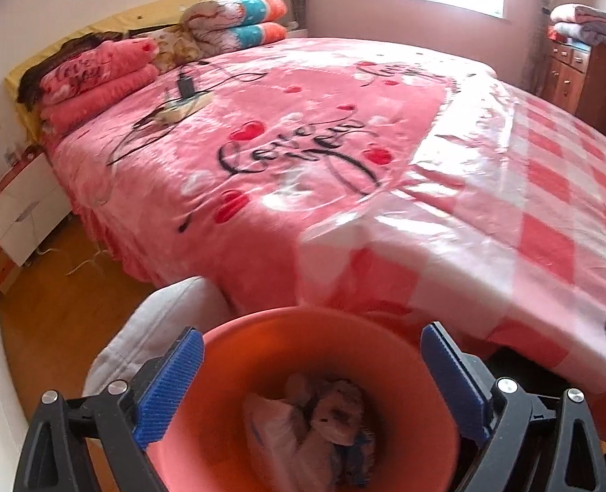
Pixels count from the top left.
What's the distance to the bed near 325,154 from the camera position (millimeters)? The camera is 412 millimeters from the bed near 325,154.
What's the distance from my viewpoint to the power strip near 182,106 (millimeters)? Its depth is about 635 millimeters.
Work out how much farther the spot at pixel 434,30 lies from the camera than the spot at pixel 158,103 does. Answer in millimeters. The spot at pixel 434,30 is 869 millimeters farther back.
